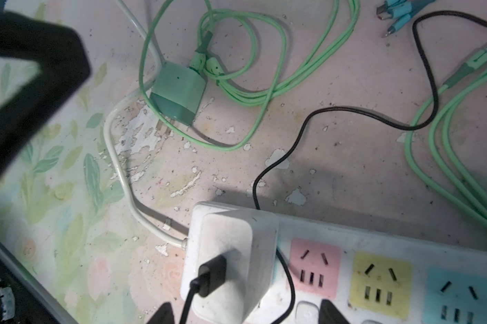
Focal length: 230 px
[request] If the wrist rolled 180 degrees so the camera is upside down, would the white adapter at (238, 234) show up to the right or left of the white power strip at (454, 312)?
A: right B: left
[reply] A
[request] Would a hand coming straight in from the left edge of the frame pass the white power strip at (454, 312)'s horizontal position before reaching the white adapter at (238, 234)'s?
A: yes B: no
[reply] B
